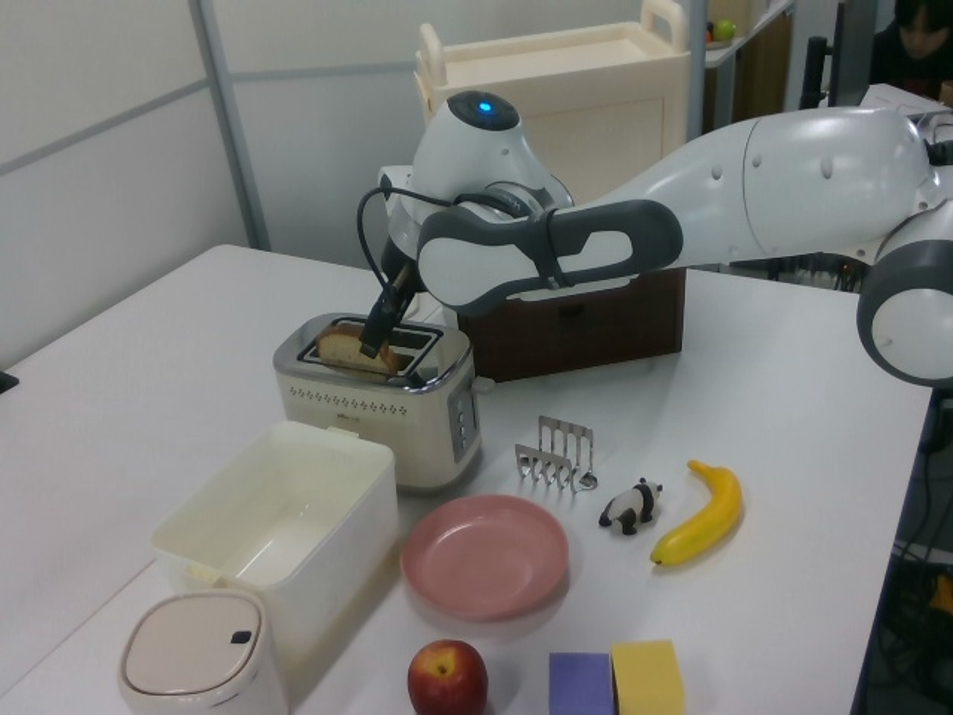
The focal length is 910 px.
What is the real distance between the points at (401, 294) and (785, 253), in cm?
44.3
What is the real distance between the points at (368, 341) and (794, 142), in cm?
52.7
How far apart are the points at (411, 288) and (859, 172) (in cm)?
50.1
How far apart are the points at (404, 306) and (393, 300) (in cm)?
2.6
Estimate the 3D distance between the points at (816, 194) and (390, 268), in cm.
48.1
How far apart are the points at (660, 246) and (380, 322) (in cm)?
38.7
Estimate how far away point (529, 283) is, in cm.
77.7
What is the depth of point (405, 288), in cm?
99.7
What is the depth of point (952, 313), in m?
0.576
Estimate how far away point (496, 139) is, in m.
0.837
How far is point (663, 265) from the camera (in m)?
0.722
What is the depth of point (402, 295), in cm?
100.7
